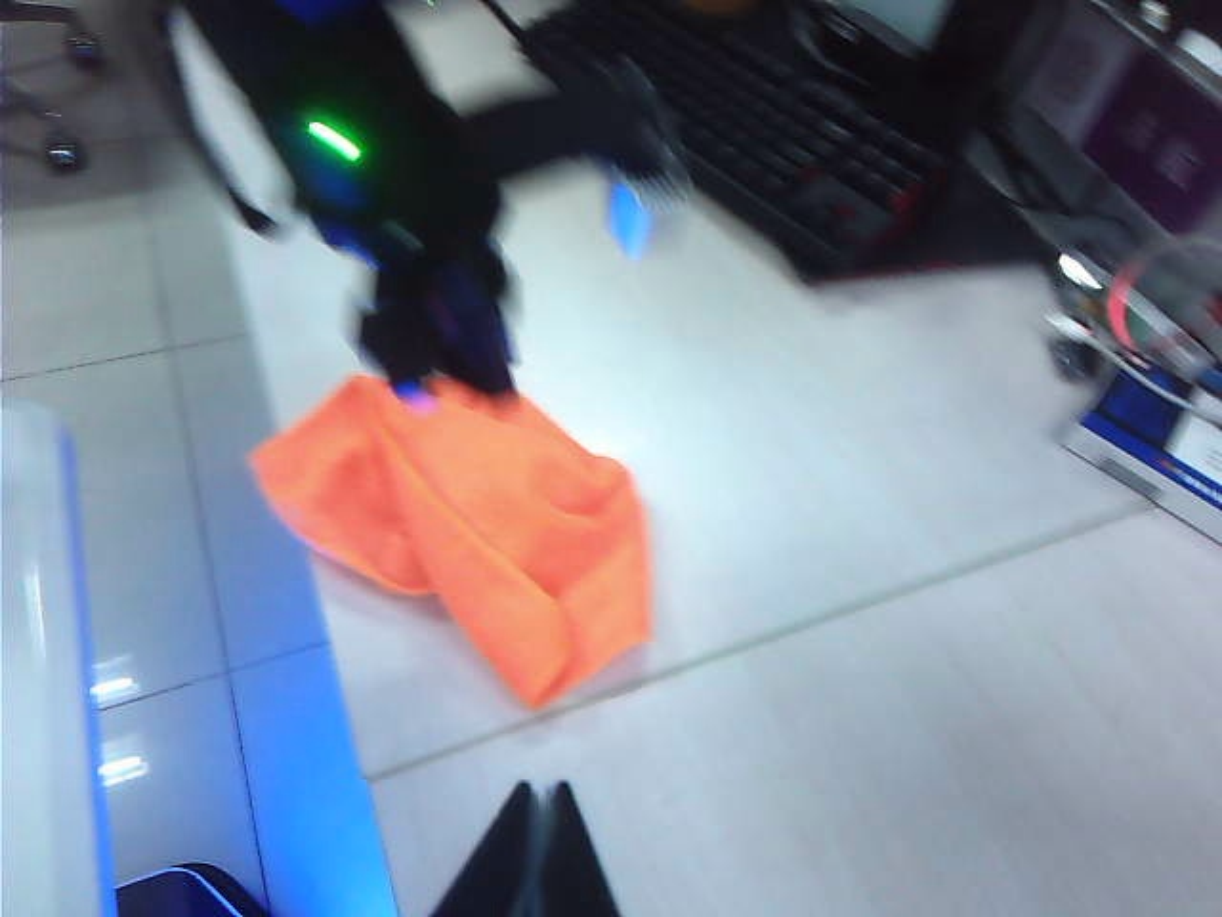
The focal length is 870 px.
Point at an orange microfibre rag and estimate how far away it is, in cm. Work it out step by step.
Position in the image: (468, 501)
Opposite edges: (324, 402), (647, 637)
Apparent span = sqrt((647 - 324)**2 + (637 - 402)**2) = 399 px
True span ~ 22.1 cm
Distance = focal length * true span / apparent span = 870 * 22.1 / 399 = 48.2 cm
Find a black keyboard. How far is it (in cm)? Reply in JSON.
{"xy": [787, 151], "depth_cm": 65.4}
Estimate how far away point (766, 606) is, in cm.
47.1
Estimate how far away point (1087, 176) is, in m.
0.65
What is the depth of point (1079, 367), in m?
0.61
